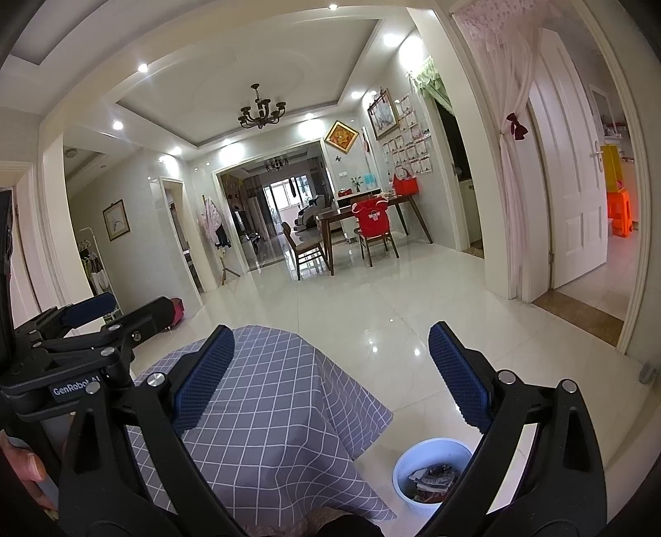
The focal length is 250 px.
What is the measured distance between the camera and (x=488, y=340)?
123.9 cm

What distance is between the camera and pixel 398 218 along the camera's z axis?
4073 millimetres

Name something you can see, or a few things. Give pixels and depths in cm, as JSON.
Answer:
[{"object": "table", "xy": [272, 408], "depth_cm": 34.8}]

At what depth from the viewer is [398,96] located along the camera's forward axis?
9.074ft

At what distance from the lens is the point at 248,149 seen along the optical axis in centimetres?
431.1

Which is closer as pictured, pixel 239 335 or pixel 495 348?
pixel 239 335

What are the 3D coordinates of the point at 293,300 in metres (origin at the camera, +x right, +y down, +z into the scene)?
(-0.422, 0.491, 2.787)

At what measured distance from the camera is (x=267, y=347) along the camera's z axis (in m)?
0.553

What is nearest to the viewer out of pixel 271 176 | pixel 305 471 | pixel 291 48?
pixel 305 471

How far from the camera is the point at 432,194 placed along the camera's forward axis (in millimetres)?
2925

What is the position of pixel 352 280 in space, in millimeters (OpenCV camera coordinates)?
(240, 276, 2883)

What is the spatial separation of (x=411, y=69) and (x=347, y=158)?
248.9cm

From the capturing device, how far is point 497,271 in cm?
157.8

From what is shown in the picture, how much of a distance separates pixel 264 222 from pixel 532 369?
508.9 centimetres

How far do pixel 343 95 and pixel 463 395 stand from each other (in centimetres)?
448.3

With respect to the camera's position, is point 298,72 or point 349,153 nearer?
point 298,72

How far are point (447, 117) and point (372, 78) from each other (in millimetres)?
1536

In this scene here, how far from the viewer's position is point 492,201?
4.712 feet
